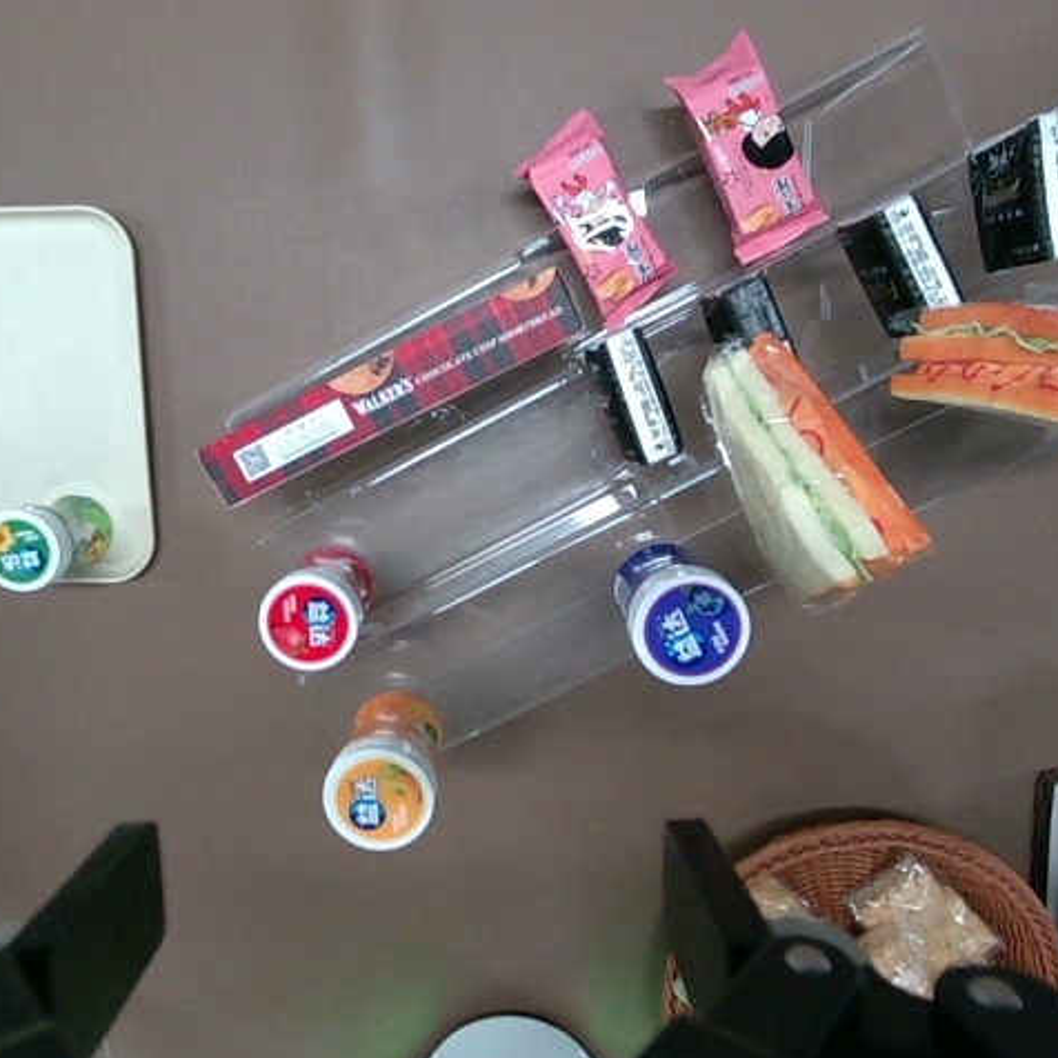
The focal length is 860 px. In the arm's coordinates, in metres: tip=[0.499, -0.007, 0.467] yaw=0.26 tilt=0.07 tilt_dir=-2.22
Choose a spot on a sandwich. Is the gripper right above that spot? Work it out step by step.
Sandwich: at (832, 523)
Where the gripper would land: (497, 498)
Error right in the image ≈ 0.157 m
Error up in the image ≈ 0.015 m (measured in the arm's xy plane; from this camera angle, the point appears below the landing spot)
Image right, in the arm's axes = (cos(yaw), sin(yaw)) = (cos(0.26), sin(0.26)) = (0.966, 0.257)
Image up, in the arm's axes = (-sin(yaw), cos(yaw)) = (-0.257, 0.966)
Move = error right × image right + error up × image up = 0.157 × (0.966, 0.257) + 0.015 × (-0.257, 0.966) = (0.148, 0.055) m
New position = tip + move = (0.499, -0.007) + (0.148, 0.055) = (0.647, 0.048) m
Distance to move = √(0.148² + 0.055²) = 0.158 m
Lined up (within 0.02 m)? 0.158 ≥ 0.02, so no
